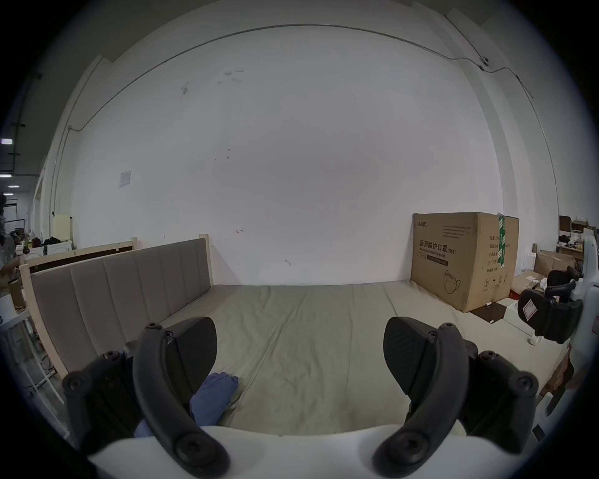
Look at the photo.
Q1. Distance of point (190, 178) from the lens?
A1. 45.2 inches

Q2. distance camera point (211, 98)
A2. 42.7 inches

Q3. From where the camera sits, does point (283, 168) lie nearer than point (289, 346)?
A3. no

